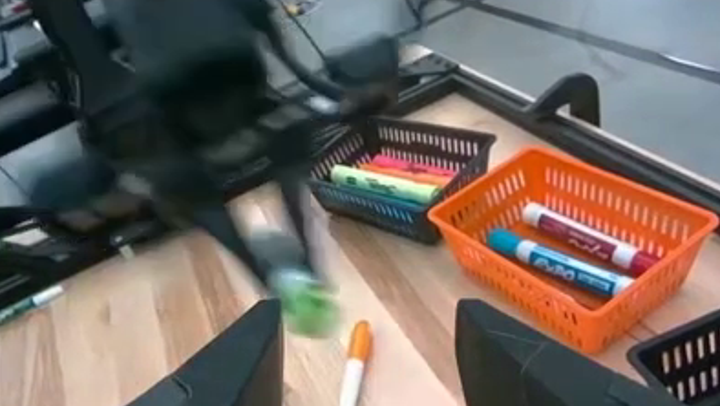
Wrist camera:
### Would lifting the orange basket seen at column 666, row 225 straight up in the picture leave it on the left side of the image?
no

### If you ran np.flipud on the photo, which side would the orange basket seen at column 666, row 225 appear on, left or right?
right

